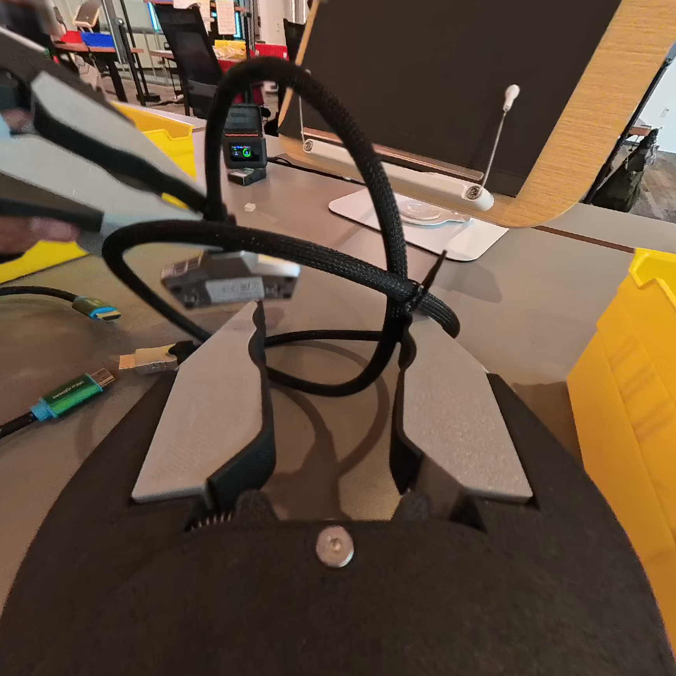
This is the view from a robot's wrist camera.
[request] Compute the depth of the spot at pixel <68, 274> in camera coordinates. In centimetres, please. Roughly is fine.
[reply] Roughly 30 cm.
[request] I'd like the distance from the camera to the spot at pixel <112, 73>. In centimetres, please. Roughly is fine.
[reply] Roughly 333 cm.
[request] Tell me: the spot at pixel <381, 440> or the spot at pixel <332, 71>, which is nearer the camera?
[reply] The spot at pixel <381, 440>.
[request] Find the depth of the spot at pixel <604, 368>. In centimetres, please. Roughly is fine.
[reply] Roughly 19 cm.
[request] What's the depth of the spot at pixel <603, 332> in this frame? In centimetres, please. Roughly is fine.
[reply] Roughly 20 cm.
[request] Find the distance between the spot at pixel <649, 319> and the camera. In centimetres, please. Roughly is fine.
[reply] Roughly 16 cm.
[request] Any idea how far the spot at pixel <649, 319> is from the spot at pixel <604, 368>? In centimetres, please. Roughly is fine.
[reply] Roughly 4 cm.
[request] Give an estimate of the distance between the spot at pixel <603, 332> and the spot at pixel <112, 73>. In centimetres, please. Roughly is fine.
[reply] Roughly 502 cm.
